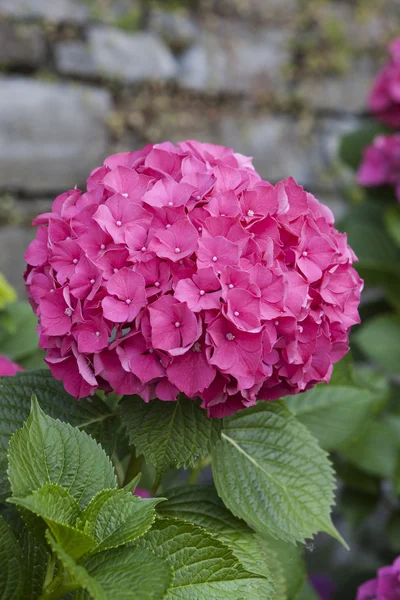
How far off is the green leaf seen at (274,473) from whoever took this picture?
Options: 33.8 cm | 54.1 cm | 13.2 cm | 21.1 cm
54.1 cm
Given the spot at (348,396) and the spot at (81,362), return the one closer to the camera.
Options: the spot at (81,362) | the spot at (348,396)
the spot at (81,362)
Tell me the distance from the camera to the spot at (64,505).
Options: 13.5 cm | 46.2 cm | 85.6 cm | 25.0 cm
46.2 cm
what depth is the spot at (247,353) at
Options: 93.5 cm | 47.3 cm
47.3 cm
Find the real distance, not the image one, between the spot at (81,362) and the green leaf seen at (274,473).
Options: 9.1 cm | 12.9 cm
12.9 cm
